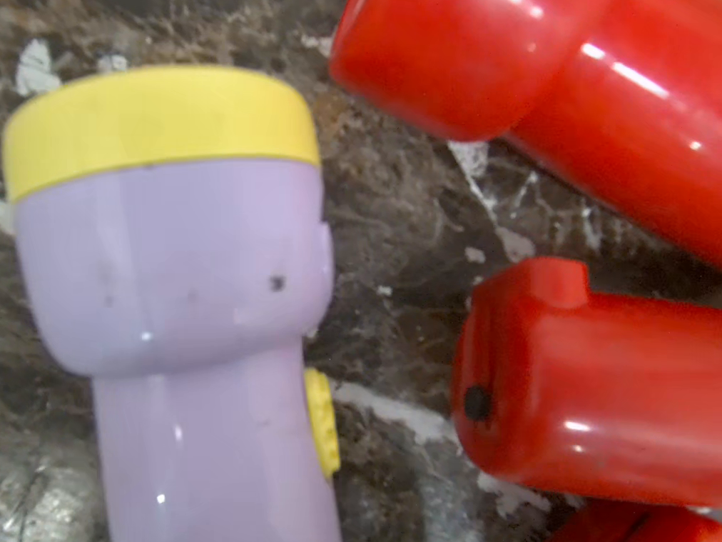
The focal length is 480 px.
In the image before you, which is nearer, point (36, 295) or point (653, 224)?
point (36, 295)

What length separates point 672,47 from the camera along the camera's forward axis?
0.288ft

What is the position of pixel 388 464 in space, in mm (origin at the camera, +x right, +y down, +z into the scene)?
(5, 40, 105)

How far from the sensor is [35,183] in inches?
2.39

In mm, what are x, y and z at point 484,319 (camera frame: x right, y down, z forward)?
(23, 9, 97)

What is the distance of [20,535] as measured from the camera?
8.2cm

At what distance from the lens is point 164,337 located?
60 mm

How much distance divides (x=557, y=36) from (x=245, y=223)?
5.3 cm

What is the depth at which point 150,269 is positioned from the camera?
0.06 m

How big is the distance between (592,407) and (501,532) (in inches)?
1.85

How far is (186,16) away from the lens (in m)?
0.10

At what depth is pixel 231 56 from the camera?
3.95 inches

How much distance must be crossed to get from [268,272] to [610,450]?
0.204 ft

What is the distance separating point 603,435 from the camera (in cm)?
8.2

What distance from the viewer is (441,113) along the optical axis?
3.39 inches

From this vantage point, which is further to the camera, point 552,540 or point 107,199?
point 552,540

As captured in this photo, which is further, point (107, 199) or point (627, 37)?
point (627, 37)

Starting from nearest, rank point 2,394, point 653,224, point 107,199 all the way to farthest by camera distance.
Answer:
1. point 107,199
2. point 2,394
3. point 653,224

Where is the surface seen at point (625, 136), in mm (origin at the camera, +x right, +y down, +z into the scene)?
(44, -21, 91)

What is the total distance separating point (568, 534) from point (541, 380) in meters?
0.05

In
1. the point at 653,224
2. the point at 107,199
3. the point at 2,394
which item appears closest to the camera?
the point at 107,199

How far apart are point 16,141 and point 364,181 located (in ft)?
0.21
